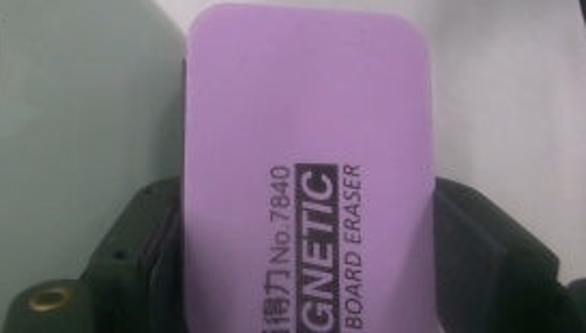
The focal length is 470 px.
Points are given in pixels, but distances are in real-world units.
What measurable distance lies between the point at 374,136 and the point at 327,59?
0.055 ft

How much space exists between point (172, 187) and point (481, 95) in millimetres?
142

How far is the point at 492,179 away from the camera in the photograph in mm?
169

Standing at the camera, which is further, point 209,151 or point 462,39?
point 462,39

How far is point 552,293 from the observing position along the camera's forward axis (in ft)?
0.215

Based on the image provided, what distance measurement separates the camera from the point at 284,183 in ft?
0.268

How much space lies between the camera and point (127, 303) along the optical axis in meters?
0.063

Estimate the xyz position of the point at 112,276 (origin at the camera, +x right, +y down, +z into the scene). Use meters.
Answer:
(-0.025, 0.015, 0.063)

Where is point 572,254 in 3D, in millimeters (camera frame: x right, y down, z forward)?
(86, 28, 150)

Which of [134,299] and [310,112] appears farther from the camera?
[310,112]

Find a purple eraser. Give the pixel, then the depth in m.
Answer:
(308,224), 0.081 m

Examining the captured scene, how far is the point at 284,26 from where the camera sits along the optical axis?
0.088m

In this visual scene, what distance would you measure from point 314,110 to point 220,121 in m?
0.017

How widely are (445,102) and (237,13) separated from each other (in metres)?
0.125

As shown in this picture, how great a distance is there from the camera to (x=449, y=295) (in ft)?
0.263

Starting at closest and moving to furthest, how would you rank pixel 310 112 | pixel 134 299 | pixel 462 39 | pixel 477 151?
1. pixel 134 299
2. pixel 310 112
3. pixel 477 151
4. pixel 462 39

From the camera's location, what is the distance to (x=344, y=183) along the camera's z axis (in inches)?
3.30

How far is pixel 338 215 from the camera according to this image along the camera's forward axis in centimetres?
8.2
